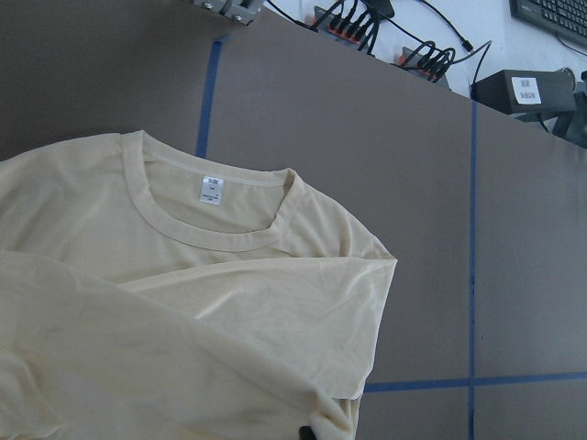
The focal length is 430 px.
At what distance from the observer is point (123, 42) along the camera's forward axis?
1.274ft

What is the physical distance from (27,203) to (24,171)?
0.081ft

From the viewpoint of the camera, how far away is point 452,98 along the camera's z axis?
2.015 feet

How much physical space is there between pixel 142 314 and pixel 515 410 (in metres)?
0.55

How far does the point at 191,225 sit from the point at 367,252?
209 mm

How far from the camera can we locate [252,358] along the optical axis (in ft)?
0.93

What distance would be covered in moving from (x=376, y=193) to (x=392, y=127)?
0.09m

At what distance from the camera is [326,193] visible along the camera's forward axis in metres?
0.48

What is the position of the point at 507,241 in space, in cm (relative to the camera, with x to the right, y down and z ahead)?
(32.0, 2.8, 64.0)

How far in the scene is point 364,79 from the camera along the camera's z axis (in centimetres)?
53.3

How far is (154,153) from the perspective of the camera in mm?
389

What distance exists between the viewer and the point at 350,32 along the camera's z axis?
614 millimetres

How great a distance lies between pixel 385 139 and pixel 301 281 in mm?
219

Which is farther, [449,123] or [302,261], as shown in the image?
[449,123]

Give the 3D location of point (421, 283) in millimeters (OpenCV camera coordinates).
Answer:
(161, 77, 540)

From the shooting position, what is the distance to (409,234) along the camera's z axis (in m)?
0.54

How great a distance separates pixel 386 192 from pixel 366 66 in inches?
6.32

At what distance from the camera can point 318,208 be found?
0.47 m

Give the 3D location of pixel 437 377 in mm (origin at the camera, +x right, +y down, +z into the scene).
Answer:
(179, 194, 533)

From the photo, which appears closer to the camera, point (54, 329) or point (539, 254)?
point (54, 329)

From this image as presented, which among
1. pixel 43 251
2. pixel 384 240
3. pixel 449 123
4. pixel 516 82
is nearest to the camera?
pixel 43 251

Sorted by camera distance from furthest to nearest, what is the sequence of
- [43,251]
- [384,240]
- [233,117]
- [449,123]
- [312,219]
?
[449,123] → [384,240] → [312,219] → [233,117] → [43,251]

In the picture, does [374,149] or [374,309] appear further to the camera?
[374,149]
